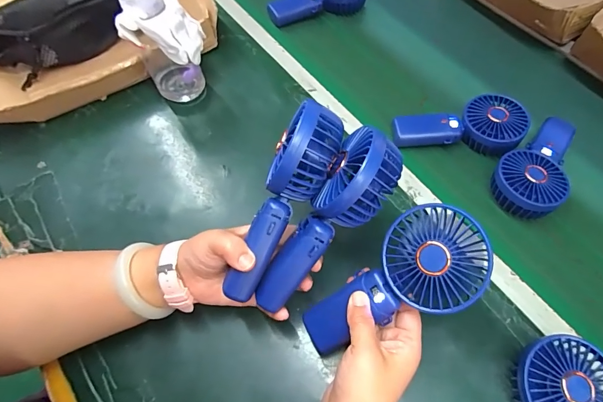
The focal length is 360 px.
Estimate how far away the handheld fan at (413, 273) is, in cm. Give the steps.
Edges: (302, 315), (492, 251)
True span ≈ 17.5 cm
Span in the image = √((492 - 302)² + (315 - 251)²) = 200 px
Depth = focal length · true span / span in the image = 360 · 17.5 / 200 = 31.5 cm
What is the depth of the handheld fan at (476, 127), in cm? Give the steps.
Edges: (395, 117), (529, 130)
True span ≈ 18.7 cm
Span in the image = √((529 - 395)² + (130 - 117)²) = 135 px
Depth = focal length · true span / span in the image = 360 · 18.7 / 135 = 49.9 cm
